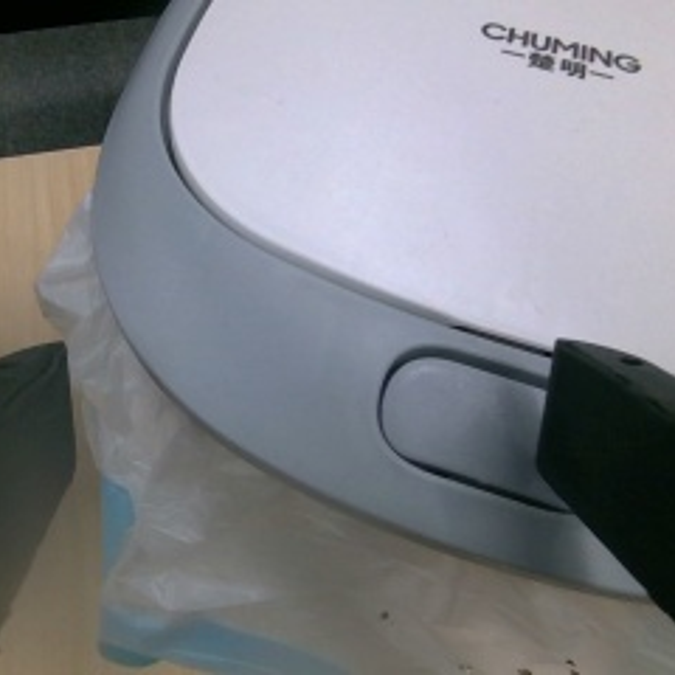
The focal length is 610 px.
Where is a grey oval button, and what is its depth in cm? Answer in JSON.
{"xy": [462, 414], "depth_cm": 10.4}
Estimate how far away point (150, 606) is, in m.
0.155
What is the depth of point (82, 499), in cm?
33.9
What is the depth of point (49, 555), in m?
0.325
